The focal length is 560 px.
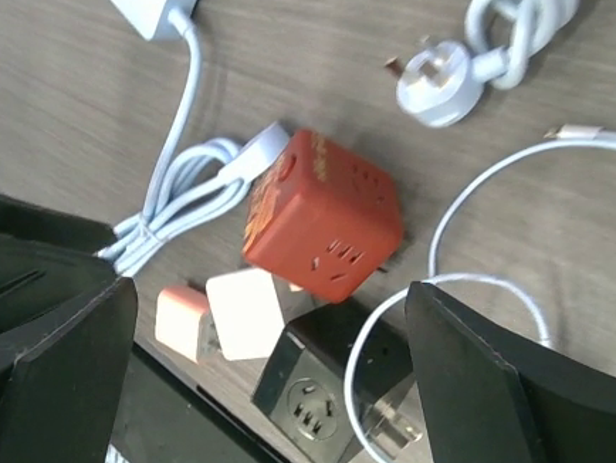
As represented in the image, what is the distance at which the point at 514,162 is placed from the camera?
0.851ft

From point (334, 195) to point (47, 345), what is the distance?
0.164 metres

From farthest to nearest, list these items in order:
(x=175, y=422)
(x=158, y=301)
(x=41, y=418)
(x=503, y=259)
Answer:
(x=175, y=422) > (x=158, y=301) > (x=503, y=259) > (x=41, y=418)

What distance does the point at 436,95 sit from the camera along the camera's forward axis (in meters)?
0.248

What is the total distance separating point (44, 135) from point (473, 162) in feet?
1.284

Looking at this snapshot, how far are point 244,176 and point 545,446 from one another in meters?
0.265

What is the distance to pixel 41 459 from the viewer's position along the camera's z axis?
0.299ft

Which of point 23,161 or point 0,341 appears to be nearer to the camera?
point 0,341

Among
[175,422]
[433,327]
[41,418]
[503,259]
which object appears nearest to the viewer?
[41,418]

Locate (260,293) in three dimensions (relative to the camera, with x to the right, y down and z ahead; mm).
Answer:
(-28, 36, 321)

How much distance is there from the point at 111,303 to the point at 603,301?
211mm

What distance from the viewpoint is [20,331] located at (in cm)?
10.0

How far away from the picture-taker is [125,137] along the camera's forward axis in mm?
422

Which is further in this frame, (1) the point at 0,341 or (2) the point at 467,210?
(2) the point at 467,210

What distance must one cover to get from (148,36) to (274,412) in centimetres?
24.5

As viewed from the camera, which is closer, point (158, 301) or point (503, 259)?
point (503, 259)

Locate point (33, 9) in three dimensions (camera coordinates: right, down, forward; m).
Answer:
(-0.242, -0.196, 0.472)

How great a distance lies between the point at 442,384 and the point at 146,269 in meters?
0.345

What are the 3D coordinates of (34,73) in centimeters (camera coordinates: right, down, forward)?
(-24.7, -14.3, 48.6)

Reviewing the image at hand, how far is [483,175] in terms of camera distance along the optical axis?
0.264 m

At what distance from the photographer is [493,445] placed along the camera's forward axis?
0.093 m

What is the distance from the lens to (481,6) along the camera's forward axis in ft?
0.772

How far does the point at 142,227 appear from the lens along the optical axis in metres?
0.375
